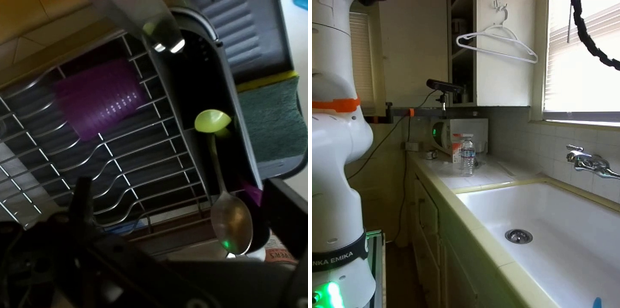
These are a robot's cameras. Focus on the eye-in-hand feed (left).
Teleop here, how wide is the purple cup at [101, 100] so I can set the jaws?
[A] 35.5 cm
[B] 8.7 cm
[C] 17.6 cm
B
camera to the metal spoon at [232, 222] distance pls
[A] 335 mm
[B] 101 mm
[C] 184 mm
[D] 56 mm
A
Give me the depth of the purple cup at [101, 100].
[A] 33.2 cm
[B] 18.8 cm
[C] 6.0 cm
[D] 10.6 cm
A
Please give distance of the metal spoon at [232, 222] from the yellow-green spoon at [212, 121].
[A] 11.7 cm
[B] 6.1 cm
A
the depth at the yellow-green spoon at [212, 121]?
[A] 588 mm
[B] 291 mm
B
